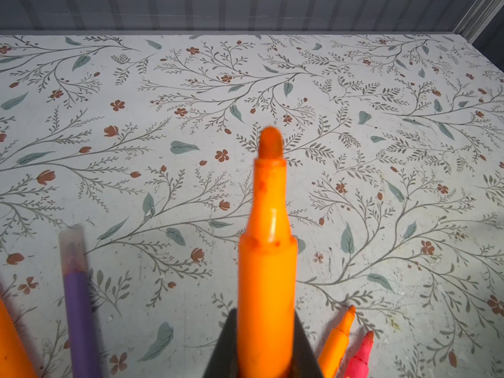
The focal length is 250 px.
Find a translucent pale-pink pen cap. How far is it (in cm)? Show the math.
Location: (72, 248)
Opposite edges: (70, 227), (74, 271)
Span in pixels = √((74 − 70)² + (271 − 227)²) = 44 px
Actual span ≈ 3.8 cm
Depth = focal length × actual span ÷ span in pixels = 250 × 3.8 ÷ 44 = 21.6 cm
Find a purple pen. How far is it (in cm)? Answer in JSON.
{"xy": [80, 321], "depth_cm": 17.9}
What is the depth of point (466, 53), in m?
0.529
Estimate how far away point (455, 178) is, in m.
0.331
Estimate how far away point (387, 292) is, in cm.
23.8
